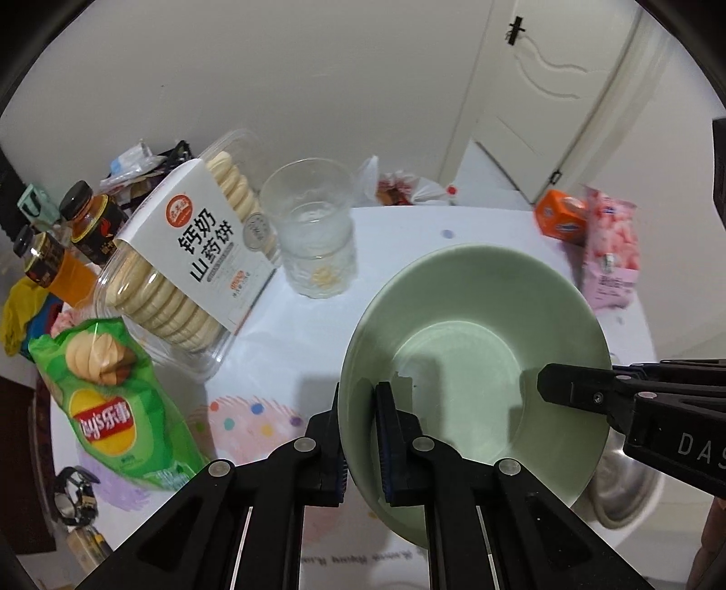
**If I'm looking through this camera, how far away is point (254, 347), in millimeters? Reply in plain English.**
Looks like 258 millimeters.

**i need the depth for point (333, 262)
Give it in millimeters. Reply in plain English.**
Maybe 236 millimeters.

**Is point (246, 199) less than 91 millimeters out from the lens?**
no

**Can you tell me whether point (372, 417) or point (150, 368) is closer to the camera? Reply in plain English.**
Point (372, 417) is nearer.

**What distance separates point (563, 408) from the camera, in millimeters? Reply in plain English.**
Roughly 107 millimeters.

